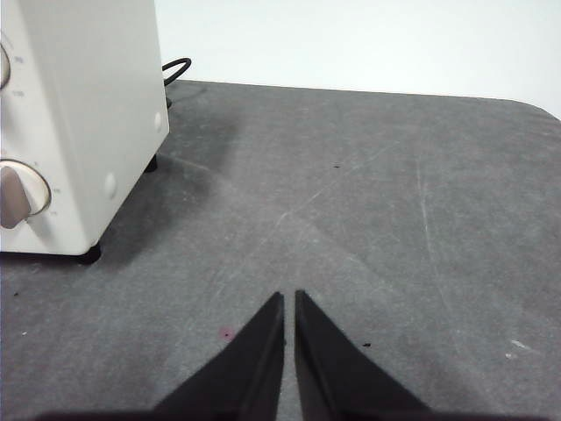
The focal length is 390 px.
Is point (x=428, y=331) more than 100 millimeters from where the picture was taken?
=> yes
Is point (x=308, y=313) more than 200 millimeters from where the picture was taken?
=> no
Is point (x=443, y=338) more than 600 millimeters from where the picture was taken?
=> no
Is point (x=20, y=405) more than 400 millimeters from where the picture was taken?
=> no
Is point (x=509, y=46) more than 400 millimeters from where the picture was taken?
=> yes
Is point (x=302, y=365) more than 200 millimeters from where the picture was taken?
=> no
